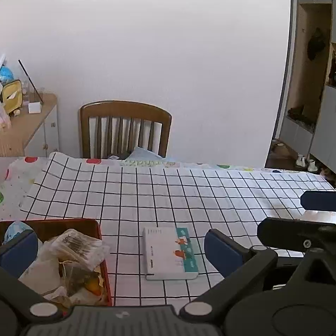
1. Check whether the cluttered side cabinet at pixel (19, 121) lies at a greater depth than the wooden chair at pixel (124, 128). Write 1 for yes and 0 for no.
0
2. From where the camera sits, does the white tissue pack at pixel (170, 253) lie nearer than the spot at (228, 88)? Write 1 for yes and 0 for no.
1
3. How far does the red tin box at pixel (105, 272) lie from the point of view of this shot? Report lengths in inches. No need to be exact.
approx. 13 in
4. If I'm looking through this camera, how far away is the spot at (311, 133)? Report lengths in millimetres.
approx. 2681 mm
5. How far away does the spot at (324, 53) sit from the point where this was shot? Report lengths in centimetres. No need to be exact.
approx. 258 cm
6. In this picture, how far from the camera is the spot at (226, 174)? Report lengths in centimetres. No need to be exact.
approx. 76 cm
